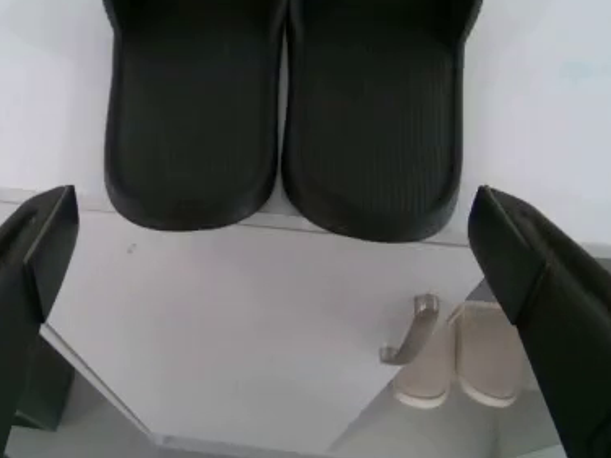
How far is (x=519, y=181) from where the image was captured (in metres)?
0.282

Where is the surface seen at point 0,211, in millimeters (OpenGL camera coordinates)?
(-162, 9, -264)

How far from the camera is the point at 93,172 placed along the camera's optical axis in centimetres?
26.6

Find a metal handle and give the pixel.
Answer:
[423, 328]

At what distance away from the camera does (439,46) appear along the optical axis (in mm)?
268

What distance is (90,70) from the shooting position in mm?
303

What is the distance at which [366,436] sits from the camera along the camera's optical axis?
0.780 m

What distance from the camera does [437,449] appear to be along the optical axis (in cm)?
77.8

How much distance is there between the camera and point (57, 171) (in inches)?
10.40

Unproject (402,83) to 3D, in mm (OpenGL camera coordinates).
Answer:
(45, 70, -260)

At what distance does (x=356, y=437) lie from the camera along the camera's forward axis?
779 mm
